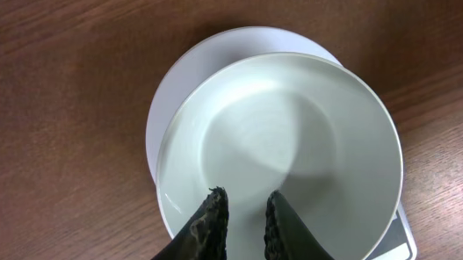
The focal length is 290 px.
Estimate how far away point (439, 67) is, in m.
0.231
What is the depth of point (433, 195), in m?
0.237
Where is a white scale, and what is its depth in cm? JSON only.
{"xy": [241, 43], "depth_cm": 17.8}
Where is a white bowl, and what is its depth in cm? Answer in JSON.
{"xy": [282, 126], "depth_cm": 18.2}
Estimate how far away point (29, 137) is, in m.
0.207
